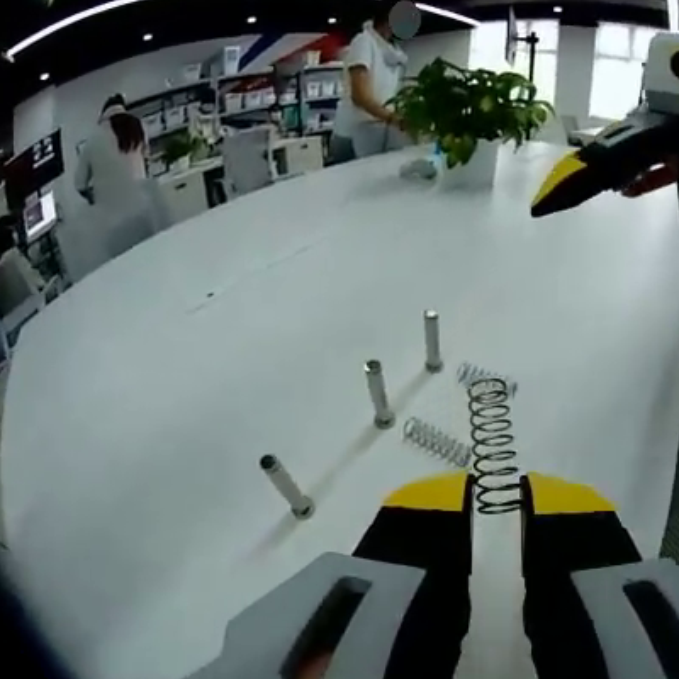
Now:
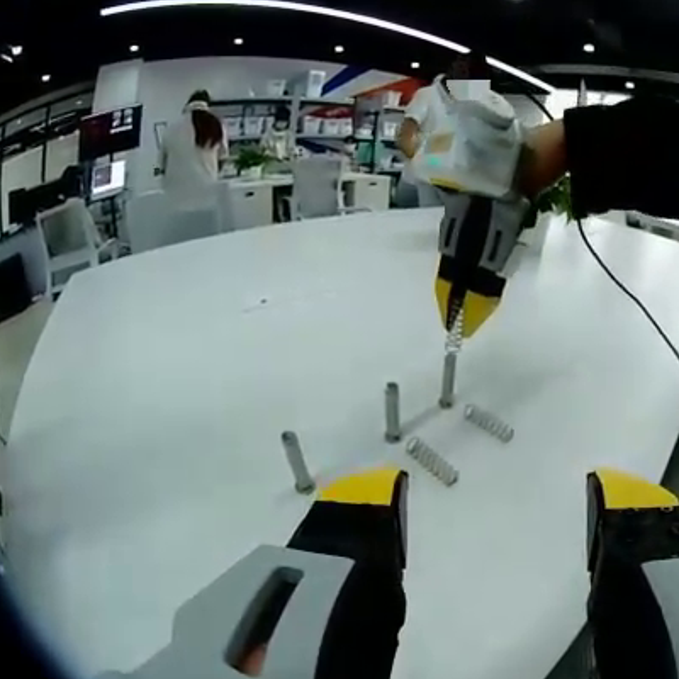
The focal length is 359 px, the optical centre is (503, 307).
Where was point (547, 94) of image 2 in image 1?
[473, 28]
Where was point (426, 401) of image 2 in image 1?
[412, 367]
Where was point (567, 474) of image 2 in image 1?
[582, 423]
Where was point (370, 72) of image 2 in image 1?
[287, 36]
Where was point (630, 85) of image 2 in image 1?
[558, 10]
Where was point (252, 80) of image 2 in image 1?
[167, 72]
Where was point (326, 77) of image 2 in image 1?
[242, 50]
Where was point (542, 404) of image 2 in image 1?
[535, 349]
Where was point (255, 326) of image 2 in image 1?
[208, 327]
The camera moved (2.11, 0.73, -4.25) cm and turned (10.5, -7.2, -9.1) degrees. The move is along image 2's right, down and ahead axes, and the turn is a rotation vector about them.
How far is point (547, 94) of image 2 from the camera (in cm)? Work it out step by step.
Match in image 1: (473, 28)
Lens distortion: too large to triangulate
Depth ≈ 496.0 cm
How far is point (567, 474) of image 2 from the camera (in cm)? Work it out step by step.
Match in image 1: (582, 423)
Lens distortion: too large to triangulate
Depth ≈ 28.7 cm
